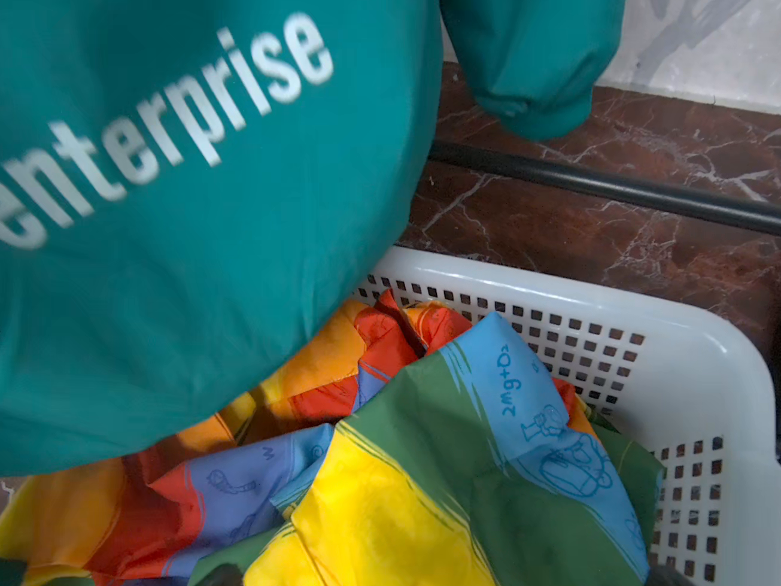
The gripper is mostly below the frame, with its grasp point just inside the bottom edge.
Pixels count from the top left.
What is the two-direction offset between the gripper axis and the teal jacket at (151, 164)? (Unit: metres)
left by 0.112 metres / up by 0.079 metres
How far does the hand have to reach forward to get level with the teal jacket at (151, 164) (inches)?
4.1 inches
